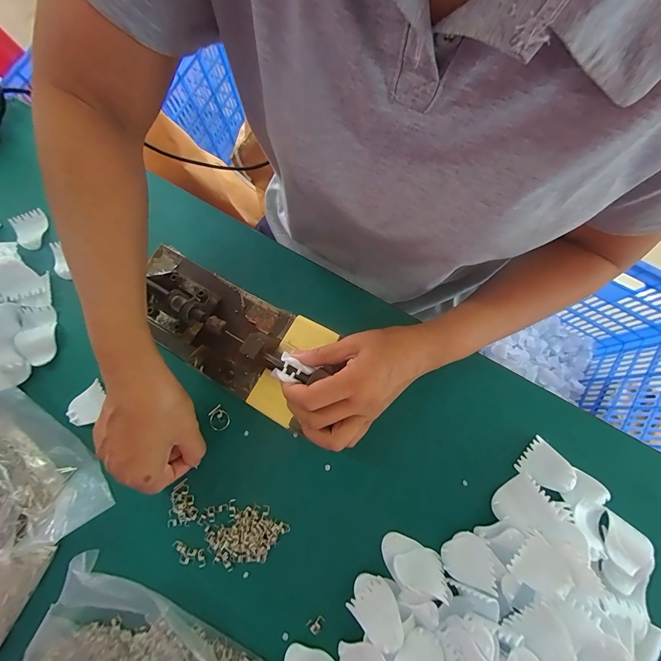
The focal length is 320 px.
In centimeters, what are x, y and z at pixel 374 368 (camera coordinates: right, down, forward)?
(3.8, 3.2, 26.8)

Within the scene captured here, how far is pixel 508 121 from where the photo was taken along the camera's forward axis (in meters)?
0.174

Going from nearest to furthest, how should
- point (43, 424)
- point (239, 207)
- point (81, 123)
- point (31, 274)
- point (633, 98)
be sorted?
point (633, 98)
point (81, 123)
point (43, 424)
point (31, 274)
point (239, 207)

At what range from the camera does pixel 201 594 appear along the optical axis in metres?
0.295

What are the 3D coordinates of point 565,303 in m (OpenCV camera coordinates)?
(0.230, -0.026, 0.309)

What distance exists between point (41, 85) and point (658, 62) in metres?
0.367

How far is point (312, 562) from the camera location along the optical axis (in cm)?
29.8

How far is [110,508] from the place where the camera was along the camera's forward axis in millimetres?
298

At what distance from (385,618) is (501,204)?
0.336 m

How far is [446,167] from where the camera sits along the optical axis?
0.209m

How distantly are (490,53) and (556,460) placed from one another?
323mm

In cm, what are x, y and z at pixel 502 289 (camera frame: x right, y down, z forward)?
(17.0, -4.1, 31.3)

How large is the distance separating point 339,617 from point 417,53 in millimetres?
419

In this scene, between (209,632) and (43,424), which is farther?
(43,424)

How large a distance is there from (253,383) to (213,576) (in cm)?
18.3

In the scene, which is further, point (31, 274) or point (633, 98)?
point (31, 274)

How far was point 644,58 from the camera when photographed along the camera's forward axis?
136 mm

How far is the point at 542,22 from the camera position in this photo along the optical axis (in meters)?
0.125

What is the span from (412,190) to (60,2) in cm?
25.1

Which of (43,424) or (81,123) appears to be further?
(43,424)

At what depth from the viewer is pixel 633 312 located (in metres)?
0.799

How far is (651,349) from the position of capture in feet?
2.586

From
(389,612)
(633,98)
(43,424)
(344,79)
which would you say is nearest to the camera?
(633,98)
